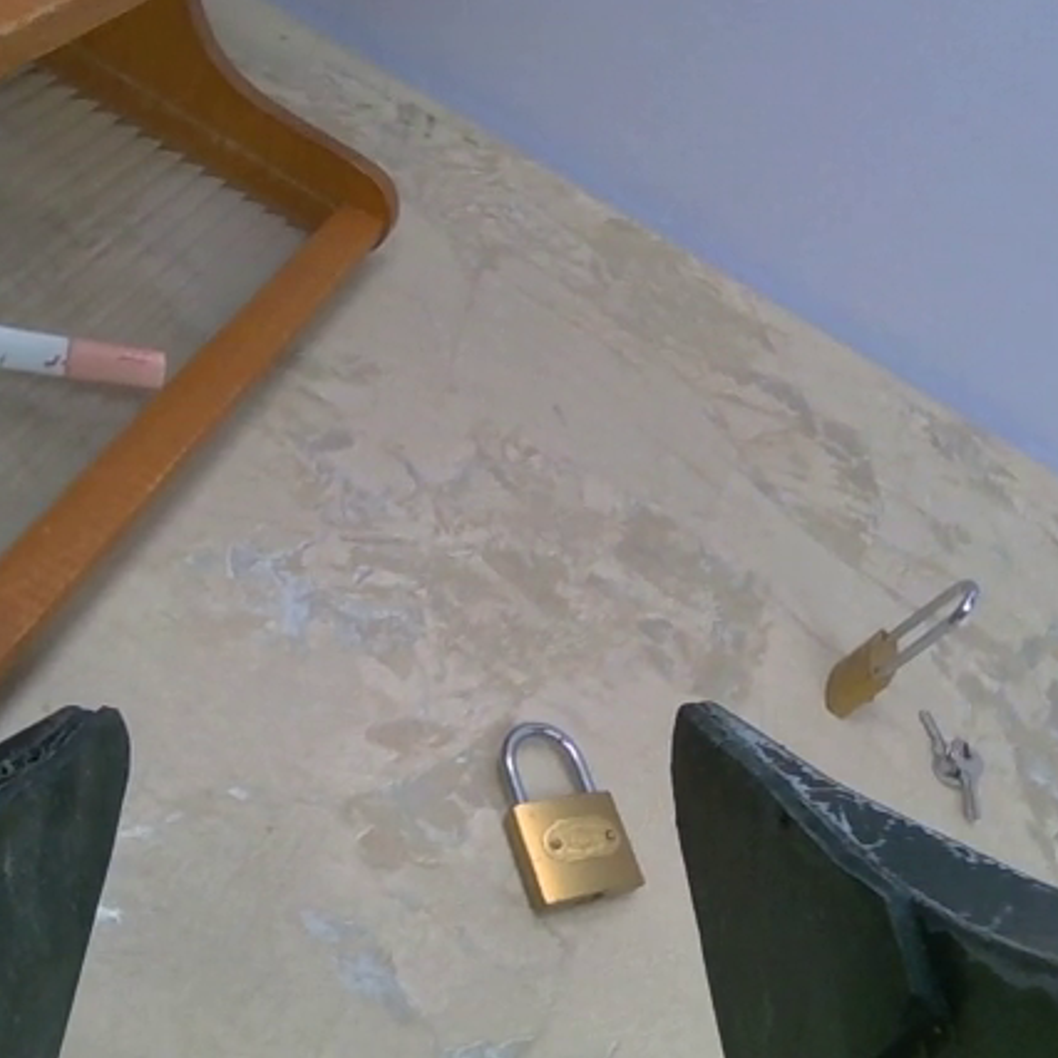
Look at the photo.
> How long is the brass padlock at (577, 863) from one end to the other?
60 millimetres
